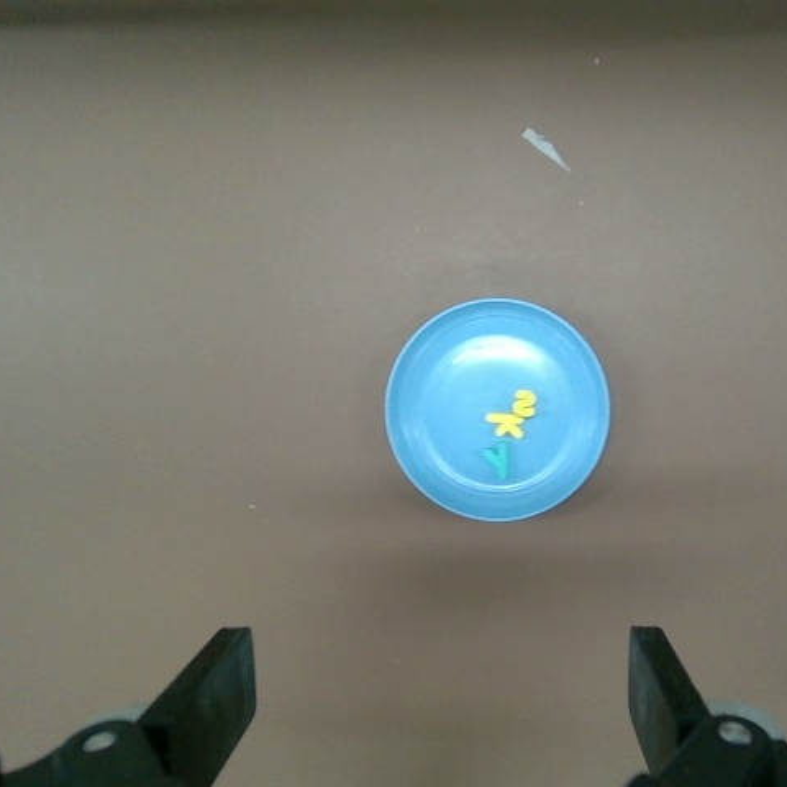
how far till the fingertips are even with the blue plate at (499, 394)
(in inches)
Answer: About 16.4 in, forward only.
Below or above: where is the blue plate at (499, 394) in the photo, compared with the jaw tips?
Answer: In the photo, the blue plate at (499, 394) is above the jaw tips.
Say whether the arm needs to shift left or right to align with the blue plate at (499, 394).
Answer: It's right for the blue plate at (499, 394).
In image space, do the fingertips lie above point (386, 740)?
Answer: Yes.
